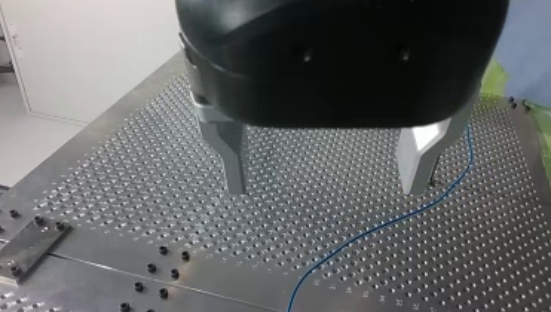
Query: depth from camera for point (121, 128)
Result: It's about 81.5 cm away.
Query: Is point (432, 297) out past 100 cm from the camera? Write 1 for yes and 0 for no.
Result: 0
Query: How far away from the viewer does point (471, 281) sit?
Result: I'd say 56.9 cm.
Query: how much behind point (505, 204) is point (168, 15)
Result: 96.2 cm more distance.
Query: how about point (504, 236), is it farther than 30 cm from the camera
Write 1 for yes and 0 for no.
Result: 1
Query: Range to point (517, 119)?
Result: The camera is 95.4 cm from point (517, 119).
